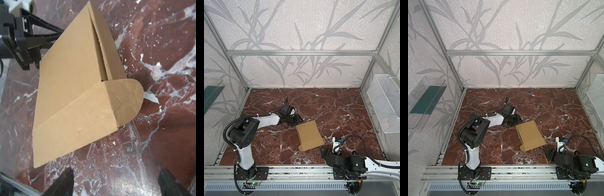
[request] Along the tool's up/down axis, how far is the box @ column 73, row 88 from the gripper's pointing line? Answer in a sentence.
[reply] Nudge it 33 mm up.
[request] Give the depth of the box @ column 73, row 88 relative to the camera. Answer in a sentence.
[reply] That's 159 mm.
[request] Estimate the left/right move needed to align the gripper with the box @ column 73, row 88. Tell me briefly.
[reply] Roughly 51 mm left.
